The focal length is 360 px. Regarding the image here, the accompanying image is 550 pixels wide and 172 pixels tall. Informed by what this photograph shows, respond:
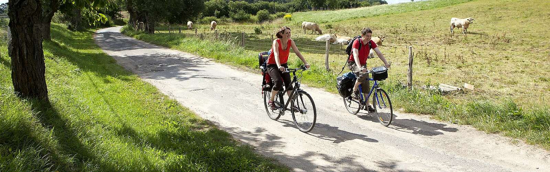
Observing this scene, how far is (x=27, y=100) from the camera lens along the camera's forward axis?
496 centimetres

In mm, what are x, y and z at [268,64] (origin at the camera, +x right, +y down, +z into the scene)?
(-114, -373, 6148)

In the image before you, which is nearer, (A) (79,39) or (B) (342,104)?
(B) (342,104)

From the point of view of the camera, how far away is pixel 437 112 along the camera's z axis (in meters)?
6.87

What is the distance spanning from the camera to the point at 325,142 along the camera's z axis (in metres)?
5.44

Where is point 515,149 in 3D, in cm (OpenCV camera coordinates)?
(338, 90, 507)

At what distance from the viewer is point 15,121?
4.05 meters

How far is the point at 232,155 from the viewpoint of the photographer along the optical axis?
4617 mm

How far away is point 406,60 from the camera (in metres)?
15.3

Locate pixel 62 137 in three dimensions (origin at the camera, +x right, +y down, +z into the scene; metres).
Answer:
(-2.47, 0.60, 4.20)

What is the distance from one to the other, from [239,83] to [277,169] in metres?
6.02

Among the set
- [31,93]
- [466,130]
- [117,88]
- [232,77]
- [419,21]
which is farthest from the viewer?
[419,21]

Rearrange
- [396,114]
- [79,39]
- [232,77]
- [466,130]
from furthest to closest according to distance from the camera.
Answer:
[79,39] > [232,77] > [396,114] > [466,130]

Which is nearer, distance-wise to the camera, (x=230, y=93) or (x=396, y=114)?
(x=396, y=114)

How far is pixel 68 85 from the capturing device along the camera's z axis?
7.62 meters

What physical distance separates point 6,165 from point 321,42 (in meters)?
21.9

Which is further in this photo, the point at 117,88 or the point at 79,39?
the point at 79,39

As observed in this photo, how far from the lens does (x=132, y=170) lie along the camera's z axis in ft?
12.5

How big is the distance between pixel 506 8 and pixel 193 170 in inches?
1527

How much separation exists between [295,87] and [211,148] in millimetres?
1773

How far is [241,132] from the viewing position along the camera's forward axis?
234 inches

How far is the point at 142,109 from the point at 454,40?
20030 mm

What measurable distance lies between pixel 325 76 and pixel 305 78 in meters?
0.61
